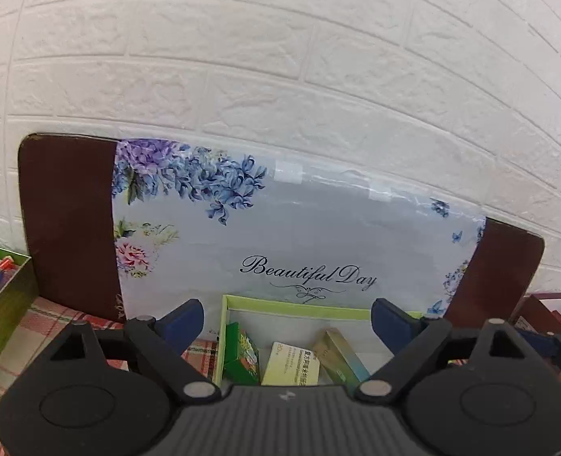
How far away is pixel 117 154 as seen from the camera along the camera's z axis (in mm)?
284

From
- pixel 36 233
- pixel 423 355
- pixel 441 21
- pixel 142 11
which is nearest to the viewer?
pixel 423 355

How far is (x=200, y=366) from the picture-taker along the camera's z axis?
1.117ft

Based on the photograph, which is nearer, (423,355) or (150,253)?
(423,355)

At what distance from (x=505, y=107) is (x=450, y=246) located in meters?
0.218

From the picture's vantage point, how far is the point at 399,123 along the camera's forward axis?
31.3 cm

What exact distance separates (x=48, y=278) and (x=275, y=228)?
347 millimetres

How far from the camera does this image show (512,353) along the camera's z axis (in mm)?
66

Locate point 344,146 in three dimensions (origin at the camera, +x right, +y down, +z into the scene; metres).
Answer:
(0.071, -0.091, 0.320)

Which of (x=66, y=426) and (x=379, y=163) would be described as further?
(x=379, y=163)

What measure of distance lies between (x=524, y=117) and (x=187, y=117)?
0.464m

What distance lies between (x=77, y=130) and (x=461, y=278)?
560 mm

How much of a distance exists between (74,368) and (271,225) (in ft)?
0.902

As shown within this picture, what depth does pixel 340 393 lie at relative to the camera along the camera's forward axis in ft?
0.197

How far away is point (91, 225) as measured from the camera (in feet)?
1.017

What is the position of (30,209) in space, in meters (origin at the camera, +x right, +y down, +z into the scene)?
(-0.337, -0.026, 0.299)

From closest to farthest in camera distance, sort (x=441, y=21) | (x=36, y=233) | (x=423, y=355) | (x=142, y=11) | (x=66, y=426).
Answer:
(x=66, y=426)
(x=423, y=355)
(x=142, y=11)
(x=441, y=21)
(x=36, y=233)

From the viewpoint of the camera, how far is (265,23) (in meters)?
0.257

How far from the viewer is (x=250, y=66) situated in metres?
0.277

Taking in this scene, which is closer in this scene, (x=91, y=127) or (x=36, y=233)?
(x=91, y=127)

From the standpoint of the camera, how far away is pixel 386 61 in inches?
11.06

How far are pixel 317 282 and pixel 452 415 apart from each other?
31.9cm

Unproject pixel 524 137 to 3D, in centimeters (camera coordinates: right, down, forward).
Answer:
(36.8, -13.7, 32.5)
